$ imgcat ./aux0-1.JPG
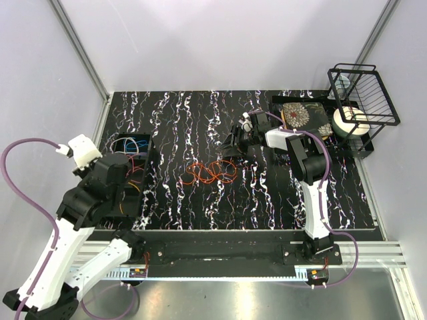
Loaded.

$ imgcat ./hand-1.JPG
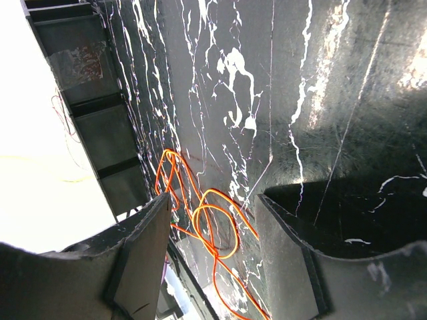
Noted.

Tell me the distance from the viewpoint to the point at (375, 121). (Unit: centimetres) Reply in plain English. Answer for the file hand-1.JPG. 8 centimetres.
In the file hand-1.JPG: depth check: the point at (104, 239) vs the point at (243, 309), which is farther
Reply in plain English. Looks like the point at (243, 309).
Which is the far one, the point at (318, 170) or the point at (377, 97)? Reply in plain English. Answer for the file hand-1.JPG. The point at (318, 170), it's more distant.
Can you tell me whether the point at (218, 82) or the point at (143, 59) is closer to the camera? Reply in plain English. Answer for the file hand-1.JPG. Should be the point at (218, 82).
